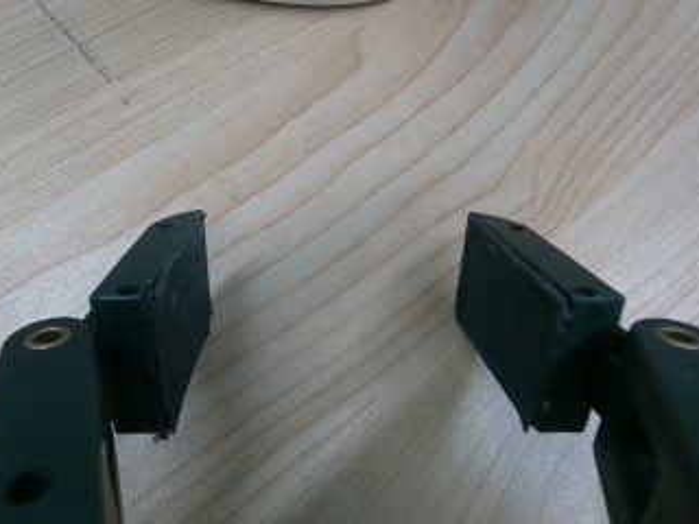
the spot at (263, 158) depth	0.13 metres.
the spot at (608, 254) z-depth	0.12 metres.
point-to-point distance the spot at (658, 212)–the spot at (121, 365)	0.13 metres.
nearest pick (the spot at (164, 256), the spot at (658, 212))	The spot at (164, 256).
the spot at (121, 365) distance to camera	0.07 metres.
